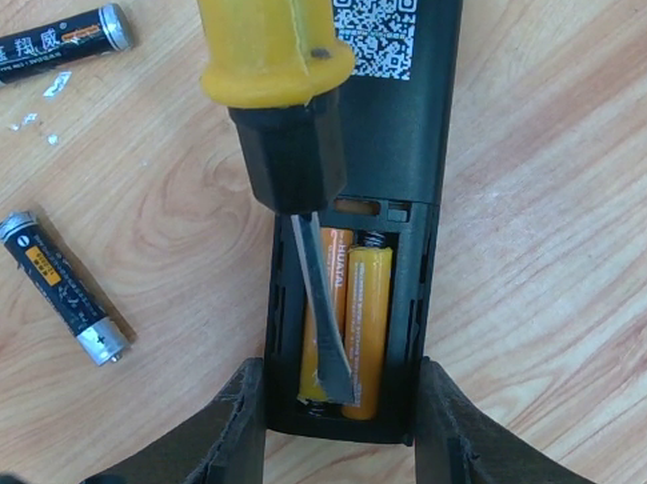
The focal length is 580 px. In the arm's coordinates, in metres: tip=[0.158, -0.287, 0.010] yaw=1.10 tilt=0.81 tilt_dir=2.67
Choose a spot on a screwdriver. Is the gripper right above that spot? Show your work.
Screwdriver: at (282, 63)
Spot straight below the gripper: (343, 372)
Gap right in the picture ≈ -0.008 m
Gap up in the picture ≈ 0.051 m
Picture right, in the arm's axes = (cos(yaw), sin(yaw)) = (cos(1.10), sin(1.10)) = (0.454, 0.891)
Picture up, in the arm's axes = (-sin(yaw), cos(yaw)) = (-0.891, 0.454)
Move = gap right * picture right + gap up * picture up = -0.008 * (0.454, 0.891) + 0.051 * (-0.891, 0.454) = (-0.049, 0.016) m
Target = tip + move = (0.158, -0.287) + (-0.049, 0.016) = (0.109, -0.271) m
Length of the move = sqrt((-0.049)^2 + 0.016^2) = 0.052 m
Lined up (within 0.02 m)? 0.052 >= 0.02, so no
